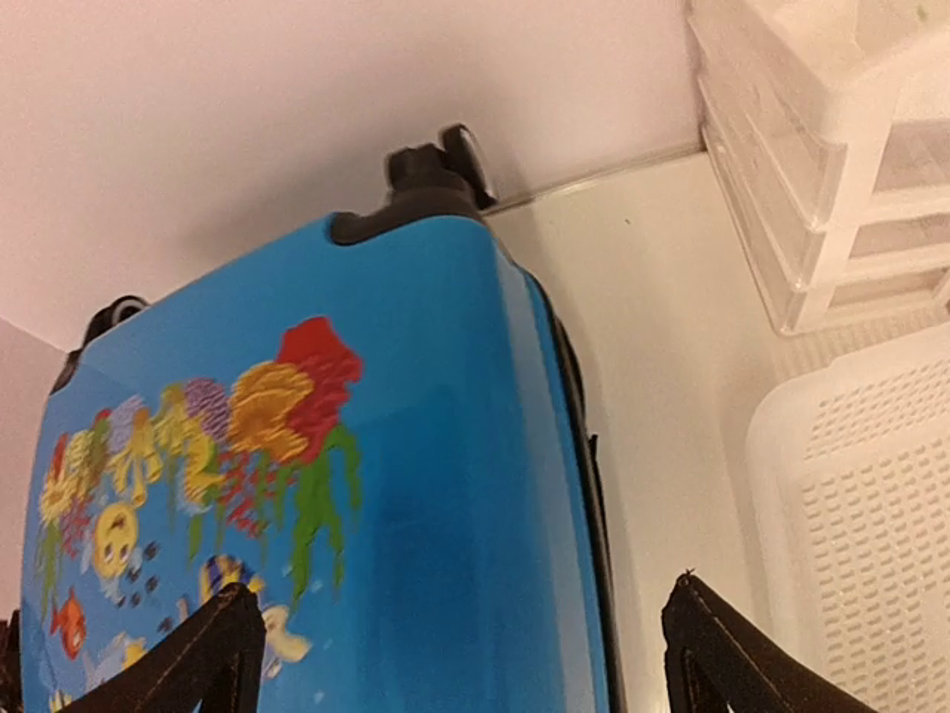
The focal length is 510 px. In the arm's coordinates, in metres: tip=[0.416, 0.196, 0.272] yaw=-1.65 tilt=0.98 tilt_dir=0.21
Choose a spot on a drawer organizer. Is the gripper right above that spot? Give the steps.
Drawer organizer: at (833, 132)
Spot straight below the gripper: (537, 606)
Offset right in the picture: about 0.149 m
Offset up in the picture: about 0.160 m
Picture right, in the arm's axes = (cos(yaw), sin(yaw)) = (cos(-1.65), sin(-1.65)) = (-0.079, -0.997)
Picture up, in the arm's axes = (-sin(yaw), cos(yaw)) = (0.997, -0.079)
Move = offset right * picture right + offset up * picture up = 0.149 * (-0.079, -0.997) + 0.160 * (0.997, -0.079) = (0.148, -0.161) m
Goal = tip + move = (0.416, 0.196) + (0.148, -0.161) = (0.564, 0.035) m
Length of the move = sqrt(0.148^2 + (-0.161)^2) = 0.219 m
Lined up (within 0.02 m)? 0.219 >= 0.02, so no
